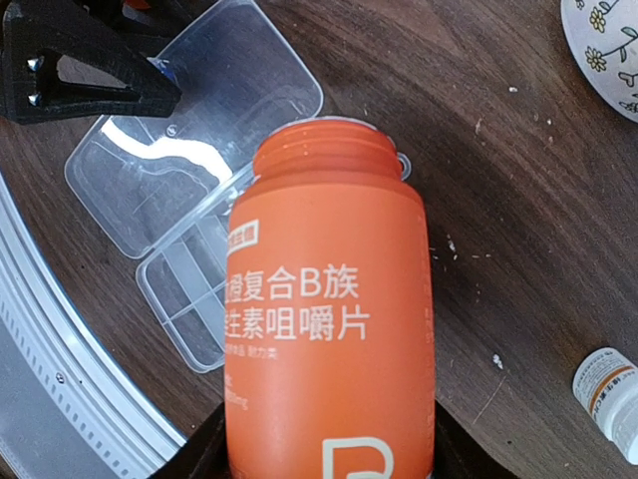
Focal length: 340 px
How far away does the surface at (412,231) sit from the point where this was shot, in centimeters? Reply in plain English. The distance from the camera to the surface at (412,231) is 7 centimeters.
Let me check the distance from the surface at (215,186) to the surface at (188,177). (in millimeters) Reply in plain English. The segment joining the surface at (215,186) and the surface at (188,177) has a length of 17 millimeters.
